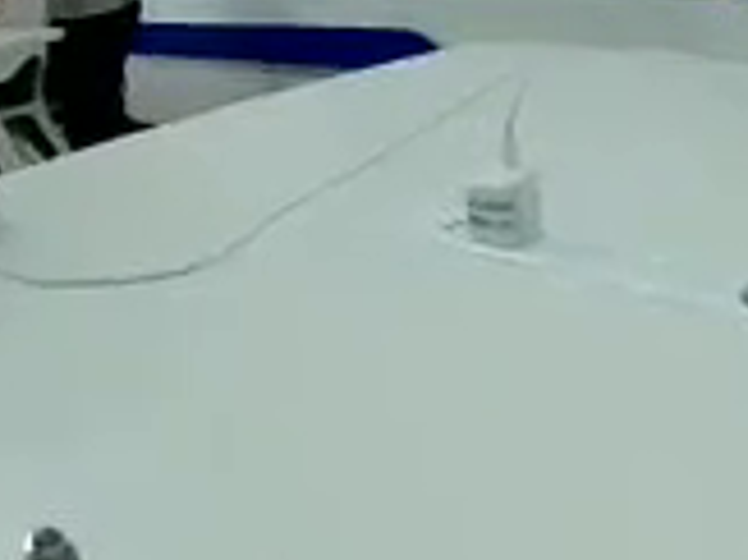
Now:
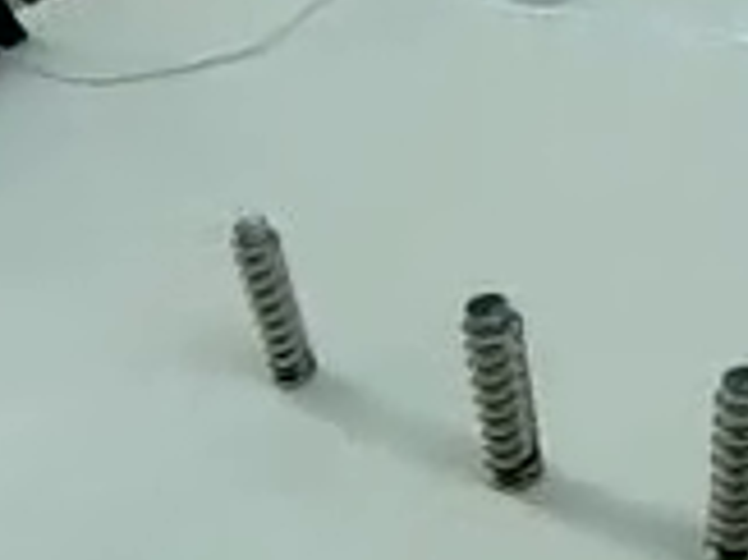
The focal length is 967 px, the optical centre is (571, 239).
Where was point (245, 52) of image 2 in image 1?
[182, 271]
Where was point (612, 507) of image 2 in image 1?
out of view
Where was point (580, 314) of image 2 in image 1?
out of view
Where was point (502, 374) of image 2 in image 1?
out of view
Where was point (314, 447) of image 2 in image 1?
out of view
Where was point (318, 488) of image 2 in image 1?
out of view
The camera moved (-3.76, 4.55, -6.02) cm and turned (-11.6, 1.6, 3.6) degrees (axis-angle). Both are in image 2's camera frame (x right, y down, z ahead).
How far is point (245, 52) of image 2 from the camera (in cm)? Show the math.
Same point in image 1: (182, 271)
Lens distortion: too large to triangulate
Depth by eye ~ 58.7 cm
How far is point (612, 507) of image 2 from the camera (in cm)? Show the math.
Same point in image 1: out of view, so can't triangulate
Depth by eye ~ 25.2 cm
